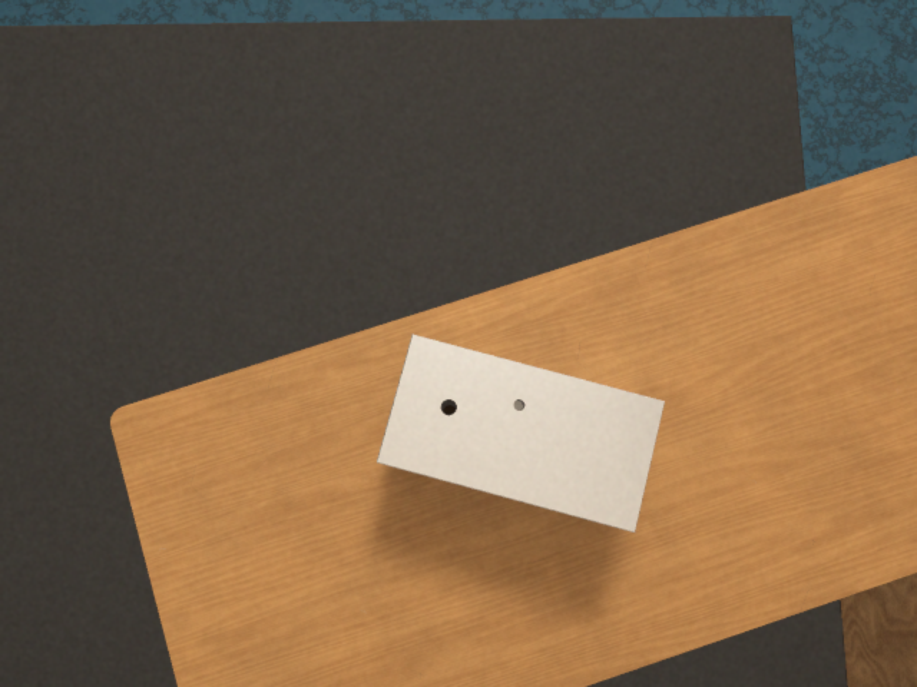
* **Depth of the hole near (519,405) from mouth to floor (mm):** 12mm
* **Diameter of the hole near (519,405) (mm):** 6mm
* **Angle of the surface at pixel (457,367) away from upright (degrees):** 90 degrees
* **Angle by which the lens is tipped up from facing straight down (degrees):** 8 degrees
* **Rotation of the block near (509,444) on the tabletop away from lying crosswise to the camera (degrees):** 15 degrees
